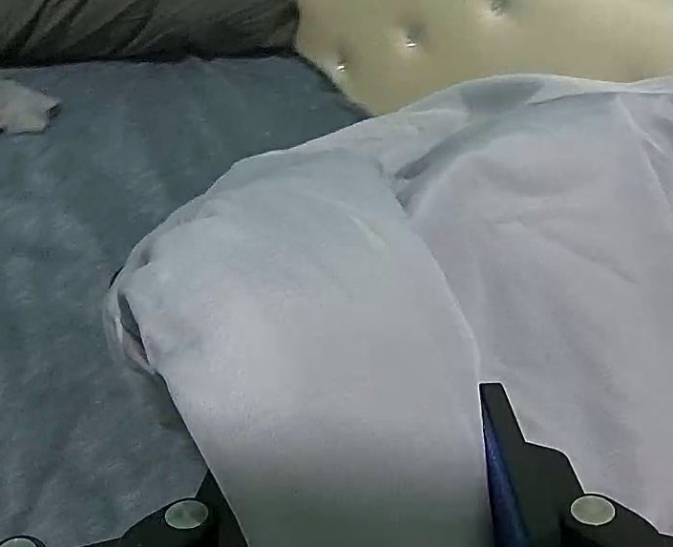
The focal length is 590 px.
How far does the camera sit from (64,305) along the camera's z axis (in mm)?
466

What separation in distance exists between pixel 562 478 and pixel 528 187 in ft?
0.25

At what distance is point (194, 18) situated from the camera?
2.375ft

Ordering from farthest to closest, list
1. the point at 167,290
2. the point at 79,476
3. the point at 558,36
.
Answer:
the point at 558,36
the point at 79,476
the point at 167,290

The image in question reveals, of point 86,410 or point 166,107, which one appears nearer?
point 86,410

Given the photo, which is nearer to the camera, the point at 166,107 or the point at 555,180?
the point at 555,180

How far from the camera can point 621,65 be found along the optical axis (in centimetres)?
51.3

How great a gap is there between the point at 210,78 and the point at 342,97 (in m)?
0.19

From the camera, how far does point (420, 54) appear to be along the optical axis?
0.70 meters

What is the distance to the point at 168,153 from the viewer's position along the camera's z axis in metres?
0.64

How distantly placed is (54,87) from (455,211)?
2.229ft

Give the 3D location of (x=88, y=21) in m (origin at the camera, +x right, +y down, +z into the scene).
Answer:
(-0.317, -0.309, 0.650)

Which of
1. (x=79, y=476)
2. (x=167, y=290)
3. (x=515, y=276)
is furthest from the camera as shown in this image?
(x=79, y=476)

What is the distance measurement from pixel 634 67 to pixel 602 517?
1.809ft

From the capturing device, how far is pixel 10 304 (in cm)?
44.7

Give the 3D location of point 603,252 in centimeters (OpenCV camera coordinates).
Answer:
(6.6, -0.5, 13.7)

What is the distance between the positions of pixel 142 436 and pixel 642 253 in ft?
1.22

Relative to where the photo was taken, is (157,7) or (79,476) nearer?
(79,476)

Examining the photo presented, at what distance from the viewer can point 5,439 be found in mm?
369

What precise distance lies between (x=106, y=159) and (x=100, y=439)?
32.8 centimetres

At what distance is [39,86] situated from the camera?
25.31 inches

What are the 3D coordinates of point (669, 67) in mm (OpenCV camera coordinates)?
(314, -196, 476)

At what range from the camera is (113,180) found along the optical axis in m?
0.59
